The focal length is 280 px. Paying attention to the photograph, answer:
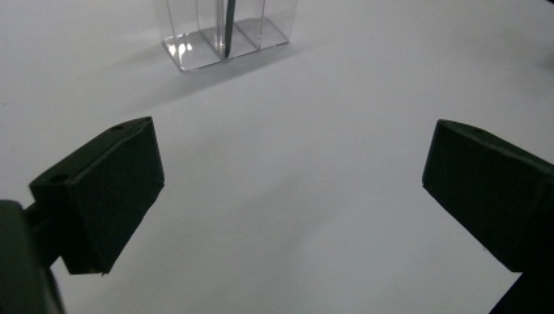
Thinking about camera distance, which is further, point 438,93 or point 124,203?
point 438,93

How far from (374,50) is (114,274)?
0.327 m

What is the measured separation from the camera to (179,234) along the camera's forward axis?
0.182 metres

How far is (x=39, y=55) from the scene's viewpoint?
0.257m

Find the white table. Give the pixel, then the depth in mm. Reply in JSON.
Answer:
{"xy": [314, 131], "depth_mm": 246}

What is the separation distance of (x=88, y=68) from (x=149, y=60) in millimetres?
53

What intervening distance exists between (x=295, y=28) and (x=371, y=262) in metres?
0.270

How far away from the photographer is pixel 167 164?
21.0 cm

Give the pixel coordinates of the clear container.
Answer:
(225, 39)

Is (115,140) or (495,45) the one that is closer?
(115,140)

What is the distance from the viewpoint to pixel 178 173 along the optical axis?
207mm

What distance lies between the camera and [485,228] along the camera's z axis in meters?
0.073

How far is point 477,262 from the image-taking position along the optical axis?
7.78 inches

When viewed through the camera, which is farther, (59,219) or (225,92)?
(225,92)

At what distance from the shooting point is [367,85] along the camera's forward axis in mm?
290

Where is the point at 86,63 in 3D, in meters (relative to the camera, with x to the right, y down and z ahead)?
(-0.176, -0.087, 0.260)

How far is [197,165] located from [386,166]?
0.151 m

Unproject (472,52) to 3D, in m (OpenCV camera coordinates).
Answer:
(0.243, -0.130, 0.350)

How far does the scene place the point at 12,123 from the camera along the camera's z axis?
8.42 inches
